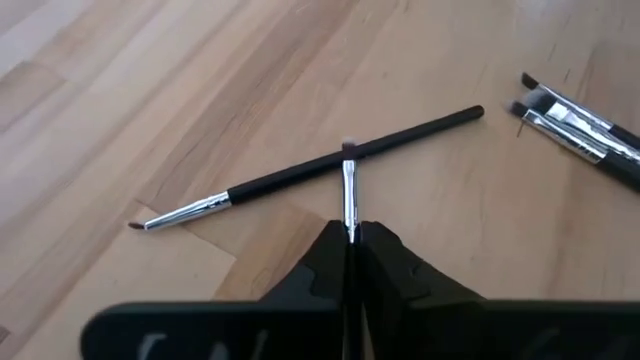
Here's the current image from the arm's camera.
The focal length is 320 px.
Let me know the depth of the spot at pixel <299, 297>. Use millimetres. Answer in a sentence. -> The distance from the camera to the spot at pixel <299, 297> is 60 millimetres.
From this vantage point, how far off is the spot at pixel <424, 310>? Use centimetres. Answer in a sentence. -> The distance between the lens and the spot at pixel <424, 310> is 5.5 centimetres.
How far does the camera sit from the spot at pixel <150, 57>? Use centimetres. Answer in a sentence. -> The distance from the camera to the spot at pixel <150, 57> is 11.5 centimetres.
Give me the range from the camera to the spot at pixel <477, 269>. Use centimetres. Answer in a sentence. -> The camera sees the spot at pixel <477, 269> at a depth of 8.4 centimetres.
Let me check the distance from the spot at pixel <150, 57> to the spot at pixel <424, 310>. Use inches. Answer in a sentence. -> The distance separating the spot at pixel <150, 57> and the spot at pixel <424, 310> is roughly 4.7 inches.
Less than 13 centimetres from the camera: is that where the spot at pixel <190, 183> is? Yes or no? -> yes
